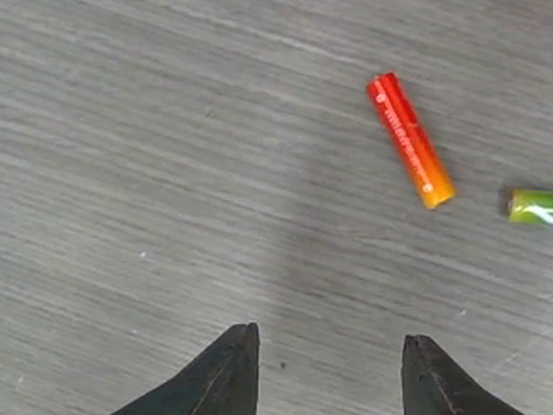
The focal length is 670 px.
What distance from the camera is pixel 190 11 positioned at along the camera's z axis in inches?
8.79

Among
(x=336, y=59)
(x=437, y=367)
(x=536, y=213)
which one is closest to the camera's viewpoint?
(x=437, y=367)

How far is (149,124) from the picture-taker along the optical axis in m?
0.225

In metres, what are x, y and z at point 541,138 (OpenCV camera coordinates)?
(0.083, -0.022, 0.204)

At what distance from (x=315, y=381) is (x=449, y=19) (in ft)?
0.400

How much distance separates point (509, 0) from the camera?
0.678ft

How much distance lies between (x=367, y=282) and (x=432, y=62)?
0.235ft

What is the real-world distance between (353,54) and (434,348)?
116mm

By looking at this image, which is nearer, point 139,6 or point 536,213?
point 536,213

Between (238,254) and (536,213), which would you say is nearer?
(536,213)

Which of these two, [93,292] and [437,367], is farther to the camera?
[93,292]

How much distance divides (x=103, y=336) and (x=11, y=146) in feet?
0.229

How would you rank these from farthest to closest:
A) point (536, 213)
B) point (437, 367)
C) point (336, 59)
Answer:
point (336, 59) → point (536, 213) → point (437, 367)

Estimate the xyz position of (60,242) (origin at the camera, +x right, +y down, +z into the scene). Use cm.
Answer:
(-7.1, 1.2, 22.9)

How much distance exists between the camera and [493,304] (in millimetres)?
206

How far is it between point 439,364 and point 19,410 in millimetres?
169

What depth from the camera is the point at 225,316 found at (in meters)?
0.220

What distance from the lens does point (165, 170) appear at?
22.4 cm

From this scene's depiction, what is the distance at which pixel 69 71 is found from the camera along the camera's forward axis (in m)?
0.230

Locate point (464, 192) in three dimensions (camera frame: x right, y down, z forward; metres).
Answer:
(0.059, -0.005, 0.208)

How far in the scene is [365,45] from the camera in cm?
21.4

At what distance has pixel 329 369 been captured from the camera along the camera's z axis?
0.701 feet

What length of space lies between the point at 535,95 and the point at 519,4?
0.028 m
